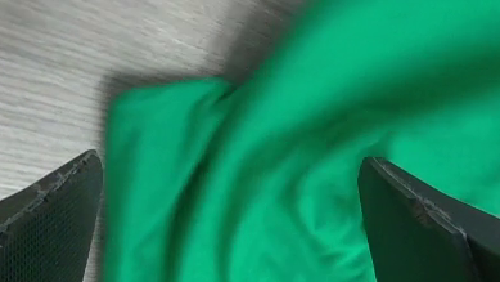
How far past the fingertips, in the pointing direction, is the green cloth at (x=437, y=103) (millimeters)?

113

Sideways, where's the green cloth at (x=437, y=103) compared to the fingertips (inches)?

right 4.8

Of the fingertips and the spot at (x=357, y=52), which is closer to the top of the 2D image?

the spot at (x=357, y=52)

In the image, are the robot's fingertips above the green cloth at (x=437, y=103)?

no

